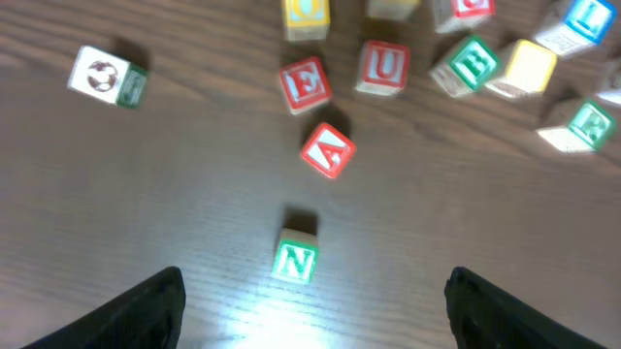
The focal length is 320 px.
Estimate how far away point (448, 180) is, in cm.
26.2
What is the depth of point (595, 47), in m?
0.262
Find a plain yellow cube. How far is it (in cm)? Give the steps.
Location: (528, 66)
Opposite edges: (509, 98), (533, 43)
Size in pixels = sqrt((533 - 509)**2 + (98 - 43)**2) = 60 px
True size ~ 4.4 cm
Distance = focal length * true size / size in pixels = 320 * 4.4 / 60 = 23.5 cm
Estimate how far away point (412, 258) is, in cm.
26.4
